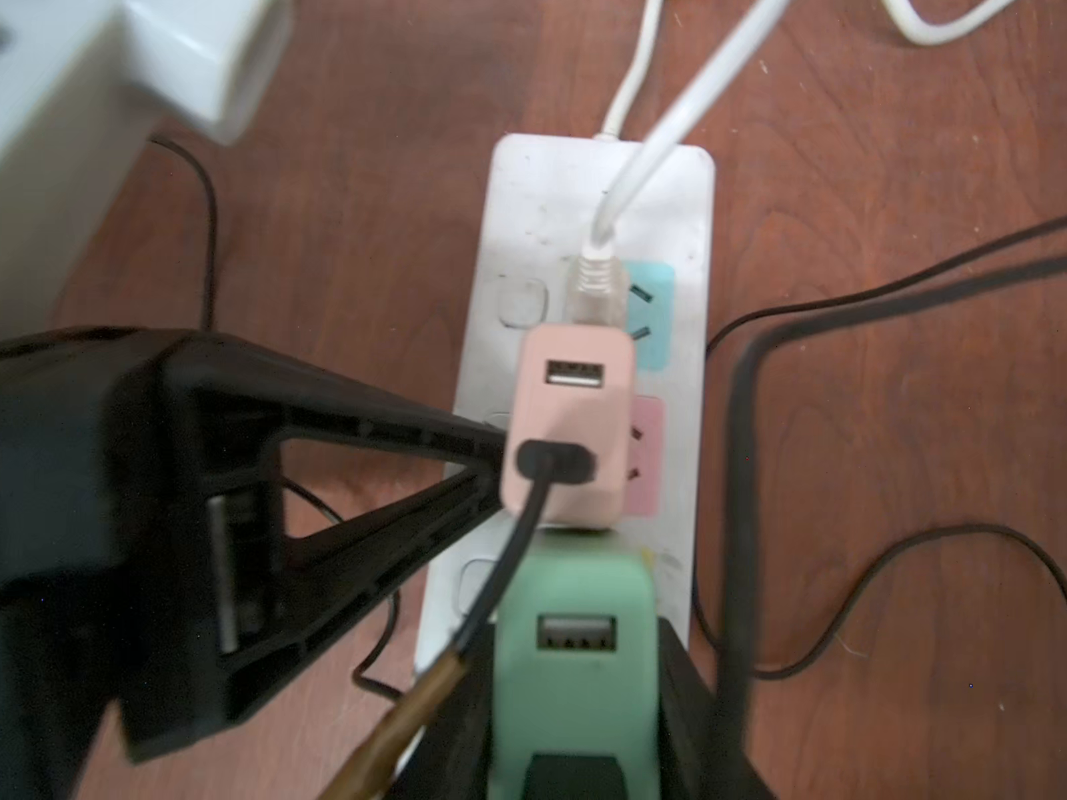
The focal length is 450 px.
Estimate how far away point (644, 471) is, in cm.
13.4
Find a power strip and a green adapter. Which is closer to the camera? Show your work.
Power strip: pixel (548, 173), depth ≈ 15.5 cm
Green adapter: pixel (575, 657), depth ≈ 7.1 cm
Comparison: 7.1 < 15.5
Closer: green adapter
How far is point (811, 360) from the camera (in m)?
0.165
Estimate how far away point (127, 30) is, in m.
0.073
